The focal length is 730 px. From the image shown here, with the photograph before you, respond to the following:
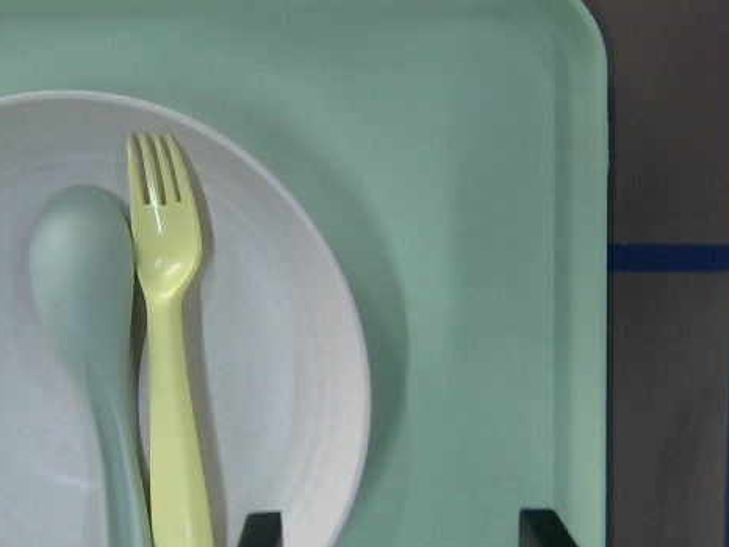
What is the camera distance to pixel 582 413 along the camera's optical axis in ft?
0.852

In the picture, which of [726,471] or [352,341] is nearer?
[352,341]

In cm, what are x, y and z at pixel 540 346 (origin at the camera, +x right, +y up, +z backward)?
(6.3, -2.6, -26.3)

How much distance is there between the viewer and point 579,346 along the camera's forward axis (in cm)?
26.0

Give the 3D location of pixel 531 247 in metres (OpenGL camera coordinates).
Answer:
(0.060, 0.009, -0.263)

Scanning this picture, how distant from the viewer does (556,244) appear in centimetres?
26.3

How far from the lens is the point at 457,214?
264mm

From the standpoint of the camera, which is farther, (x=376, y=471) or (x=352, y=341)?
(x=376, y=471)

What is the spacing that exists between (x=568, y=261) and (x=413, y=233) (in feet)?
0.184

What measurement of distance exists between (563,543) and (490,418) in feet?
0.408

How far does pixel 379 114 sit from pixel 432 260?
56mm

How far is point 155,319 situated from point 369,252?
79mm

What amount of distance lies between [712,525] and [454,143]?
16.8 centimetres

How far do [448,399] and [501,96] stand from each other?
0.111m

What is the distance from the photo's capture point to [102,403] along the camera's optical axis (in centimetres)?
24.8

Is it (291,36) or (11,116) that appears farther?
(291,36)

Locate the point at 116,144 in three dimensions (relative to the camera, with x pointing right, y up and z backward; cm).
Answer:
(-8.6, 4.5, -25.0)

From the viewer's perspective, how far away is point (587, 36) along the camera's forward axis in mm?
262

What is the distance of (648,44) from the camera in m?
0.264

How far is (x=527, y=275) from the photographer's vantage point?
263 millimetres

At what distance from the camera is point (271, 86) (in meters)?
0.264
